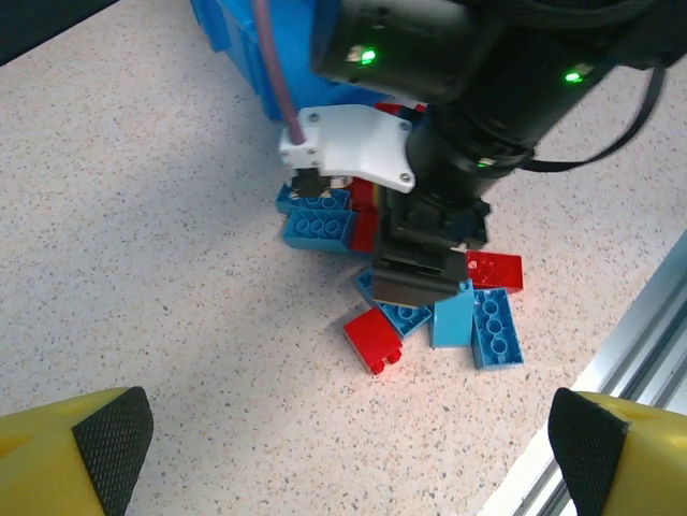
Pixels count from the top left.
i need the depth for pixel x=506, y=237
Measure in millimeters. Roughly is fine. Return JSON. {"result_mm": 396}
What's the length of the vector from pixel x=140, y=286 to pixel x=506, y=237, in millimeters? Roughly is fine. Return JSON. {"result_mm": 345}
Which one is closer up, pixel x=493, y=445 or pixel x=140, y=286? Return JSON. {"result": "pixel x=493, y=445"}
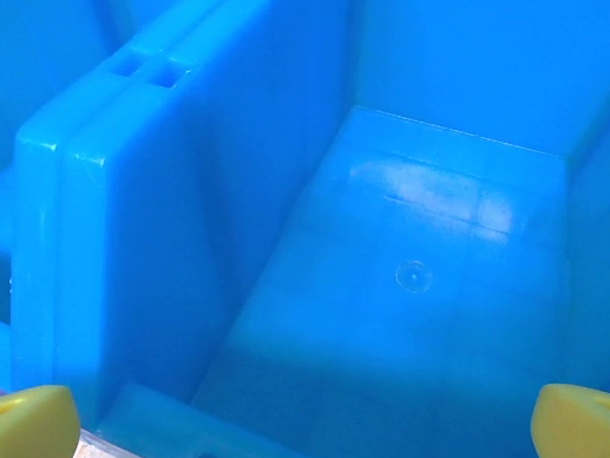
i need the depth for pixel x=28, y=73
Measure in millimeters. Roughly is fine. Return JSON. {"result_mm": 244}
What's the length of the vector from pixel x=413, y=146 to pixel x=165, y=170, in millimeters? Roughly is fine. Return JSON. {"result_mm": 180}
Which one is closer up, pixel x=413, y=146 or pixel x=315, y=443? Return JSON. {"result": "pixel x=315, y=443"}
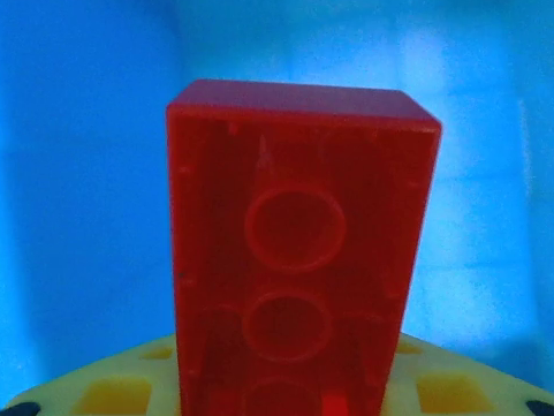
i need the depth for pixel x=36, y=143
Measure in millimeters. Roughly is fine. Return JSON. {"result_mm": 96}
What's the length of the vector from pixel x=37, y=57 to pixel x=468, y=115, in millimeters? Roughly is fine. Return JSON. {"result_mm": 146}
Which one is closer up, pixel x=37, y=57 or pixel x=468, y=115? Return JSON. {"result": "pixel x=37, y=57"}
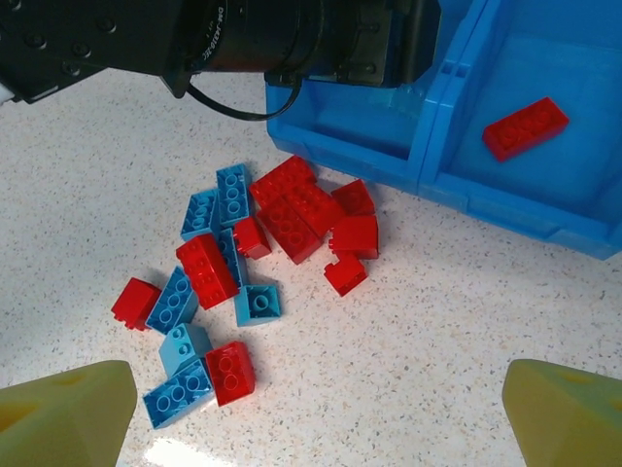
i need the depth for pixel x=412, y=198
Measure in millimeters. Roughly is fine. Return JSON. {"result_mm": 370}
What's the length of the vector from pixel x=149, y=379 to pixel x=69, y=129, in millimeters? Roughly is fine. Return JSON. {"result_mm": 363}
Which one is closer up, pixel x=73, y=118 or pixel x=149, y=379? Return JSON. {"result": "pixel x=149, y=379"}
